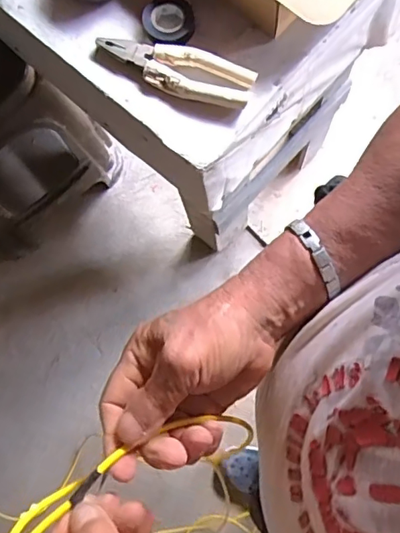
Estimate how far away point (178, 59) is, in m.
0.63
